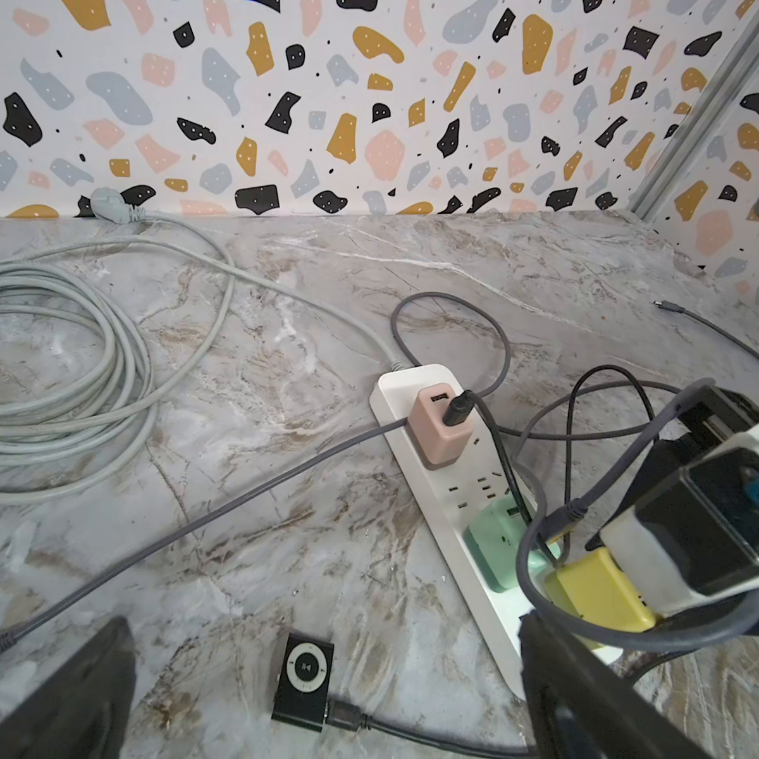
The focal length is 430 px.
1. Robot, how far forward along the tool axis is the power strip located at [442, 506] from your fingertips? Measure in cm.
17.0 cm
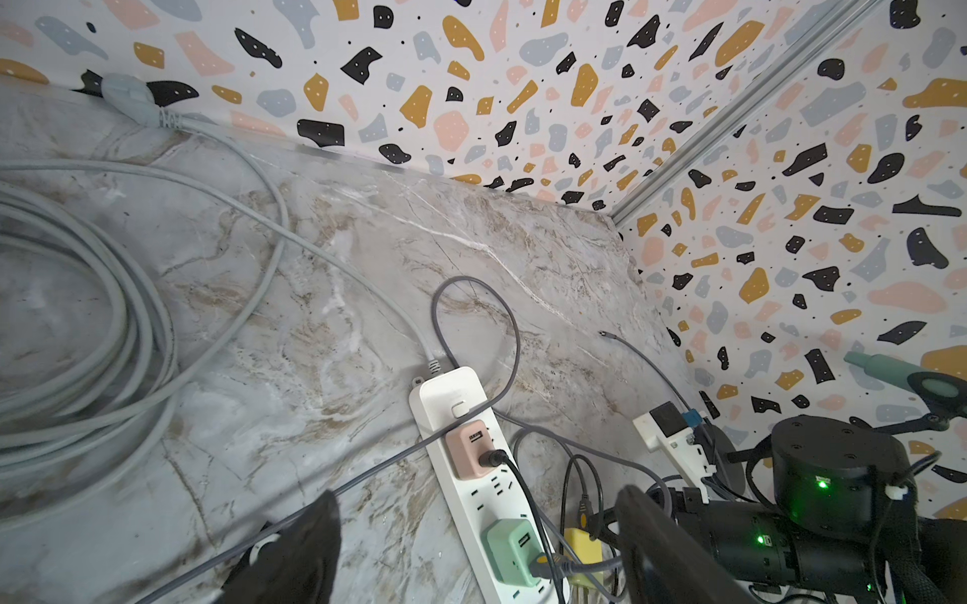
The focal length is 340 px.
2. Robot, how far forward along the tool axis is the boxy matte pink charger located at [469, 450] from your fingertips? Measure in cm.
13.9 cm
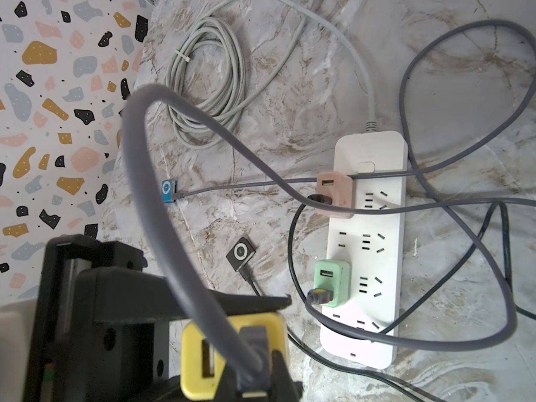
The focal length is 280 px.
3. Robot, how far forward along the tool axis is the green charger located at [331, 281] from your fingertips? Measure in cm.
14.6 cm
